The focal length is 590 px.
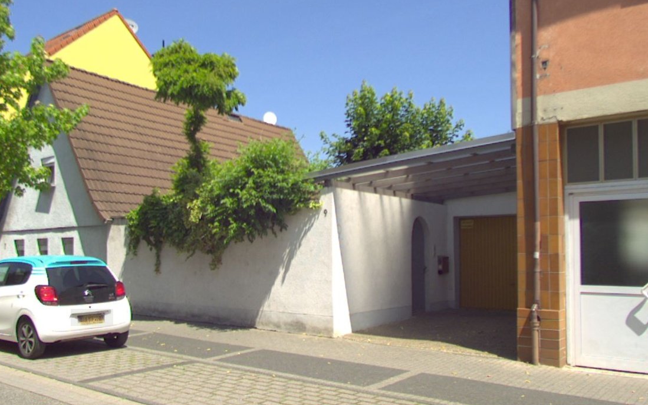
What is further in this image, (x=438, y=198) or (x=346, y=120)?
(x=346, y=120)

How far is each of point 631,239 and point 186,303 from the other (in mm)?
8338

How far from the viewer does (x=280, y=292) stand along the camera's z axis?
10.9m

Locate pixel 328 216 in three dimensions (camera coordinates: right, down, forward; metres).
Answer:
(0.07, 0.23, 10.33)

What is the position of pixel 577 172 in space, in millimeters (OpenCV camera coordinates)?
(3422, -384, 8397)

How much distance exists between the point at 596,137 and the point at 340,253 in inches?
168

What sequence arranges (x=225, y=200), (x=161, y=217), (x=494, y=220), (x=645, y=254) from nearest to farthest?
1. (x=645, y=254)
2. (x=225, y=200)
3. (x=161, y=217)
4. (x=494, y=220)

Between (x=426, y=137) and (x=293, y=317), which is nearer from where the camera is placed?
(x=293, y=317)

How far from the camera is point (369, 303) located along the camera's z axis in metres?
11.1

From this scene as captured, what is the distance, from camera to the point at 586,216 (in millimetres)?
8274

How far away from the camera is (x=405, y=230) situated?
1240 centimetres

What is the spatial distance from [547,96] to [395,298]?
5.05 m

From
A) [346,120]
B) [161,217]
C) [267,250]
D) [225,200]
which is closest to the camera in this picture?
[225,200]

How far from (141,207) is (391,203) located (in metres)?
5.40

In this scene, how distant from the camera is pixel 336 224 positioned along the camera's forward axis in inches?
407

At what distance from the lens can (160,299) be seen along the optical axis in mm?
12903

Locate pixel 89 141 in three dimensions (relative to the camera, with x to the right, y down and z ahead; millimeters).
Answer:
(-6375, -1624, 15608)

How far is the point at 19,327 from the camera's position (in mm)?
8225

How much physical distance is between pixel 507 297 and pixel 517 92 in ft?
21.1

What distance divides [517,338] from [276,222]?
454 cm

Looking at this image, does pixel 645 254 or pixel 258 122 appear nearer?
pixel 645 254

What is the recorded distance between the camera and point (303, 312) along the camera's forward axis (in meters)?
10.5

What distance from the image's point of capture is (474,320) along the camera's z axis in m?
11.8
